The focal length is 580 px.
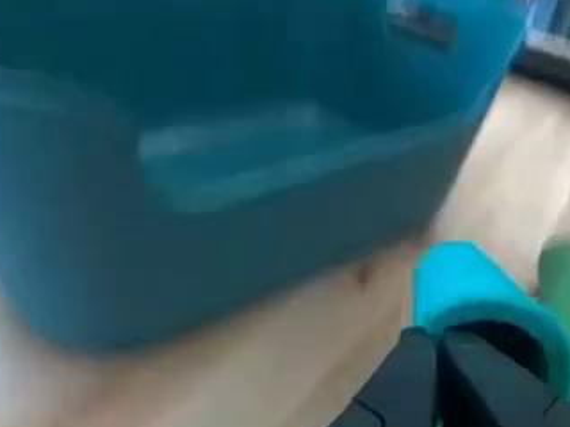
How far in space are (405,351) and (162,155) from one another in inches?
11.60

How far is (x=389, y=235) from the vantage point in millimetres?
306

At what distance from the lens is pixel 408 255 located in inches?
12.14

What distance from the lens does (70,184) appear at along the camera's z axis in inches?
6.93

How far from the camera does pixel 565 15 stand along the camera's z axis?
1839 millimetres

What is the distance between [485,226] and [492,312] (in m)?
0.257

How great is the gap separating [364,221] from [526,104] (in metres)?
0.307

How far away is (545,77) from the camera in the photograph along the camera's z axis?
0.537 m

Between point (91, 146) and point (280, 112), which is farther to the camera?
point (280, 112)

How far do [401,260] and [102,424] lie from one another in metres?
0.164

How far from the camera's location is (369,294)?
28.0 centimetres

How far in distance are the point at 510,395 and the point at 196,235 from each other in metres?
0.156

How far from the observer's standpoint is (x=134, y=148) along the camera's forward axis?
0.173 m

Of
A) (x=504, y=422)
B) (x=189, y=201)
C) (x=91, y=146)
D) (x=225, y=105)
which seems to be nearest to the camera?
(x=504, y=422)

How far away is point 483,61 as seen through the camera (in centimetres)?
30.6

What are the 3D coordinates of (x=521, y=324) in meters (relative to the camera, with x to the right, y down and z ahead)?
(0.040, 0.019, 0.093)

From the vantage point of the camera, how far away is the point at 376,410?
0.221 feet

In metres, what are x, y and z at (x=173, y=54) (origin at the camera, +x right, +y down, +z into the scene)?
(-0.063, -0.093, 0.359)

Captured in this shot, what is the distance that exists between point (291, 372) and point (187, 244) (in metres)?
0.070

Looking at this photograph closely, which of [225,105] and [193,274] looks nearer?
[193,274]

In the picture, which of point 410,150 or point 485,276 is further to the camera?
point 410,150

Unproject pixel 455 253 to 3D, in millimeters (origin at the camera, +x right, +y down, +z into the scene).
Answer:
(40, 9, 131)

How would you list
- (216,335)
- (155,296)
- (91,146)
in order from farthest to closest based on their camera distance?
(216,335) → (155,296) → (91,146)
